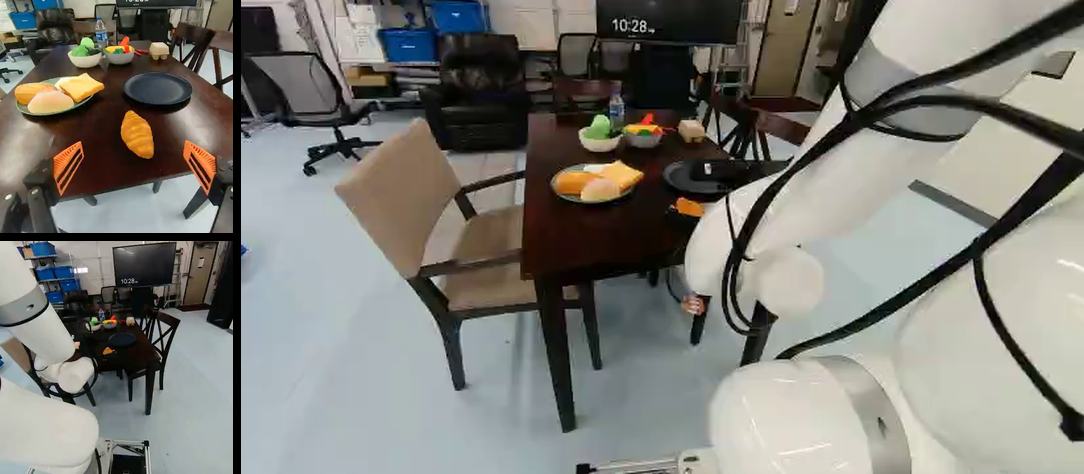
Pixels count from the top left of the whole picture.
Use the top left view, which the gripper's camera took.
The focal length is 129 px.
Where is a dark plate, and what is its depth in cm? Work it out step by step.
Position in the image: (158, 89)
Edges: (123, 86), (191, 92)
Apparent span = √((191 − 123)² + (92 − 86)²) = 68 px
Real span ≈ 24.6 cm
Distance from the camera = focal length × real span ÷ apparent span = 129 × 24.6 ÷ 68 = 46.7 cm
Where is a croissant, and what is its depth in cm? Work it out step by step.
Position in the image: (137, 135)
Edges: (120, 134), (152, 134)
Apparent span = 152 − 120 = 32 px
Real span ≈ 7.0 cm
Distance from the camera = focal length × real span ÷ apparent span = 129 × 7.0 ÷ 32 = 28.2 cm
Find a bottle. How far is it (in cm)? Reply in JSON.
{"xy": [101, 34], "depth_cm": 63.9}
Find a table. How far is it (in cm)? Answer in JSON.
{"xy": [101, 169], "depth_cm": 25.6}
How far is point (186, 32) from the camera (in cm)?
88.6
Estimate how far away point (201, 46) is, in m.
0.762
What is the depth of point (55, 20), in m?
2.270
